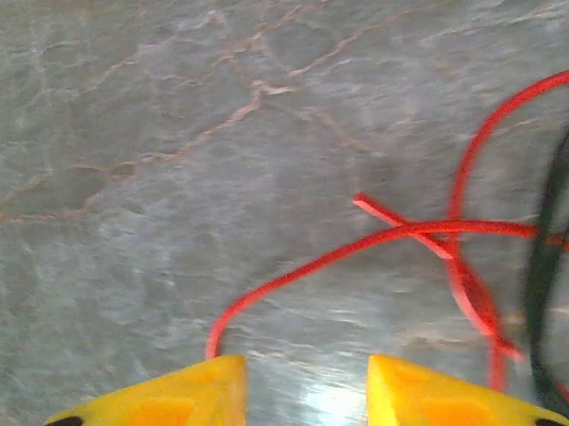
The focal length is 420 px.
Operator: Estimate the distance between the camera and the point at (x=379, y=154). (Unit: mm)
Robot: 128
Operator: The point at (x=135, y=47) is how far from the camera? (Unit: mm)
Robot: 148
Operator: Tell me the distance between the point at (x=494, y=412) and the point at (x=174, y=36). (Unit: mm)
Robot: 141
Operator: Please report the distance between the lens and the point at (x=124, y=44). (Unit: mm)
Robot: 149
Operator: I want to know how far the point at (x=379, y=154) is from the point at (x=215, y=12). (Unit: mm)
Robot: 72
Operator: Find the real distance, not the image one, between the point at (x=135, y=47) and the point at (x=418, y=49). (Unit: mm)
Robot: 96
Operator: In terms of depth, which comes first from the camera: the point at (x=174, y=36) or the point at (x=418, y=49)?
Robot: point at (x=418, y=49)
